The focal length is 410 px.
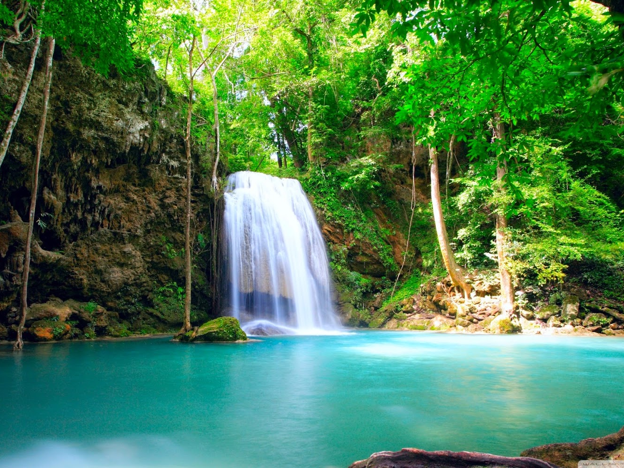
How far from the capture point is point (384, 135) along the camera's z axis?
1955cm

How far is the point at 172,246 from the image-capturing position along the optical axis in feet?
47.0

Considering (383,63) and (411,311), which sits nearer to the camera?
(411,311)

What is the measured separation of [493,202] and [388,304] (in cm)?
608

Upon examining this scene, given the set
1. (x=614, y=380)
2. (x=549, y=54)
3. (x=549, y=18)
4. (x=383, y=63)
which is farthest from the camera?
(x=383, y=63)

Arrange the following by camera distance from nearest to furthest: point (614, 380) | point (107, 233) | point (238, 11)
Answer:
point (614, 380)
point (107, 233)
point (238, 11)

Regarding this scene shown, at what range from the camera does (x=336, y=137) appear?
68.8 ft

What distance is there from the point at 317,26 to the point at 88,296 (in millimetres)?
17067

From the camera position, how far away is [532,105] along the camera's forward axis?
280cm

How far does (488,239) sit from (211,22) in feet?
43.7

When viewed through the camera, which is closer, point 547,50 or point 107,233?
point 547,50

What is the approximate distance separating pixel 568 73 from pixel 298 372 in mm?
6047

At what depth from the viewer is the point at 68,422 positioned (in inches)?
157

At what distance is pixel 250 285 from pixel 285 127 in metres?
11.7

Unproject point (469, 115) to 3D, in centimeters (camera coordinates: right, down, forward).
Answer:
(121, -91, 311)

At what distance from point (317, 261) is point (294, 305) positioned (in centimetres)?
232

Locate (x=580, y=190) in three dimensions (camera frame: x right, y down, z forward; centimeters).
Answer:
(860, -139, 1289)

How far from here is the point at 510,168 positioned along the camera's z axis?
9.20 ft

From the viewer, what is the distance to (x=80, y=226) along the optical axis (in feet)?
39.9

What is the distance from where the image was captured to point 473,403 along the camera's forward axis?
4609mm

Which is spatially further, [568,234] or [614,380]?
[568,234]

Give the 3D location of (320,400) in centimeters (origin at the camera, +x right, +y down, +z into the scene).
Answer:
(11, 199, 485)

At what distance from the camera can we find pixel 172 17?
450 inches
